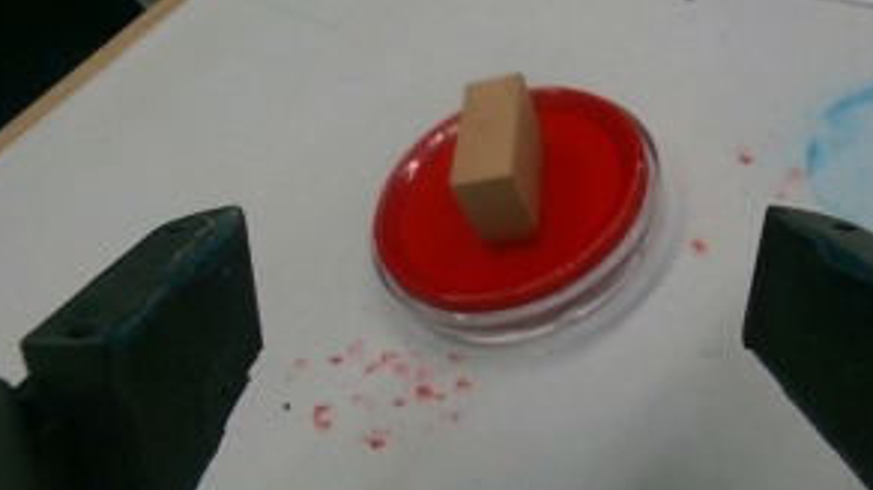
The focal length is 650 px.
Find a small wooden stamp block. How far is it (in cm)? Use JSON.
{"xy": [500, 156], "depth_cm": 14.5}
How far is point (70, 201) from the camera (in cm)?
29.7
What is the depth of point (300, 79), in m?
0.280
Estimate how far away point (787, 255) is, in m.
0.093
